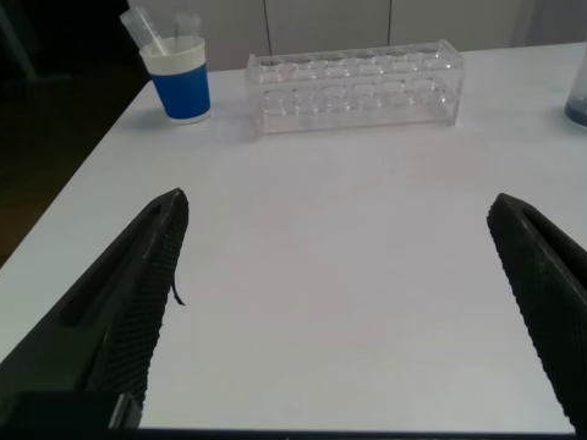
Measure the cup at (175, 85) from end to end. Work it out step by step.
Actual span ≈ 10.7 cm
Opposite edges: (171, 37), (179, 123)
Span in the image = √((179 - 171)² + (123 - 37)²) = 86 px
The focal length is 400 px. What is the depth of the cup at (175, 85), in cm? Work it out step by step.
Distance from the camera = focal length · actual span / span in the image = 400 · 10.7 / 86 = 49.8 cm
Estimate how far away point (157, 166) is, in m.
0.440
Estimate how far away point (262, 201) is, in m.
0.378
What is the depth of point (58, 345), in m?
0.070
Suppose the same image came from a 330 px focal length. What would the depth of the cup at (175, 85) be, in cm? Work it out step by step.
Distance from the camera = focal length · actual span / span in the image = 330 · 10.7 / 86 = 41.1 cm
